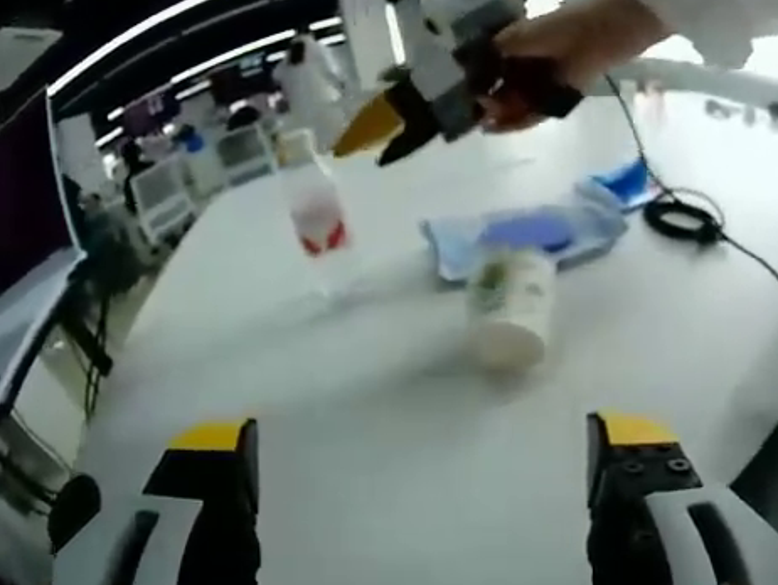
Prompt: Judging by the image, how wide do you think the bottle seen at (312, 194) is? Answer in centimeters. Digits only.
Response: 5.1

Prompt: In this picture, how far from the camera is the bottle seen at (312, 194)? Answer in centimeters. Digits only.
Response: 31.0

